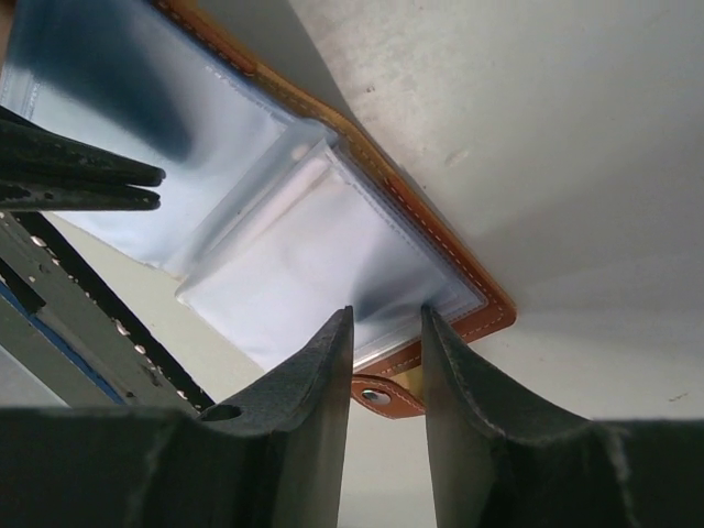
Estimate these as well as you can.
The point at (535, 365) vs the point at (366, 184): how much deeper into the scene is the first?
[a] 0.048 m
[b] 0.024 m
b
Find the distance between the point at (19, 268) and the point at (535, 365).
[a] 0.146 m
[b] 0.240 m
b
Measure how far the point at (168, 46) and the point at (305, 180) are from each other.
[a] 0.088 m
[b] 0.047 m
b
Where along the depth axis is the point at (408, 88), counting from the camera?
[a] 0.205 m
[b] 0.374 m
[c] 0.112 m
c
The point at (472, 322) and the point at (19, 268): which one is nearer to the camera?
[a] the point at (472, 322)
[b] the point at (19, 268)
a
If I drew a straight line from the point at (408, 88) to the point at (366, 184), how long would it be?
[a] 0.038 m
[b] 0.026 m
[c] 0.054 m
b
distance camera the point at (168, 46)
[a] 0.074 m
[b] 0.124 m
b
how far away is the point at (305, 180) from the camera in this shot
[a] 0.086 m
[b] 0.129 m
b
